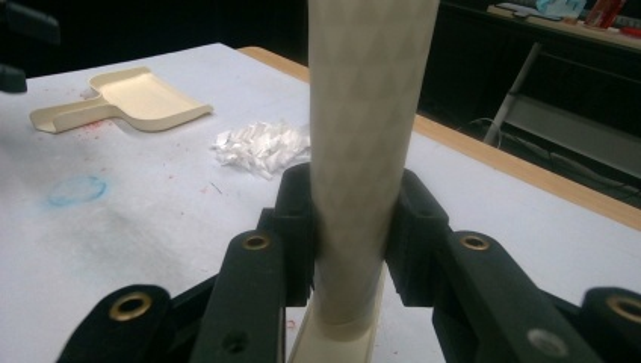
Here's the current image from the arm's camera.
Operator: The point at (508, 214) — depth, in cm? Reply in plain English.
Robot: From the viewpoint of this photo, the point at (508, 214) is 37.1 centimetres away.
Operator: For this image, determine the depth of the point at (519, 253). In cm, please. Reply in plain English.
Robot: The z-distance from the camera to the point at (519, 253) is 32.5 centimetres.
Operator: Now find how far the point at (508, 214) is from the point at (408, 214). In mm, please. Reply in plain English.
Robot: A string stretched from the point at (408, 214) to the point at (508, 214) would measure 352 millimetres.
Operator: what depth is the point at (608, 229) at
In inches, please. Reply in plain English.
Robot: The z-distance from the camera to the point at (608, 229) is 14.6 inches.
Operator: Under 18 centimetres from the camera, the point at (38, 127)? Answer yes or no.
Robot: No
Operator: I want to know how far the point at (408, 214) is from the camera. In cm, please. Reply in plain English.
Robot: The point at (408, 214) appears at a camera distance of 7.8 centimetres.
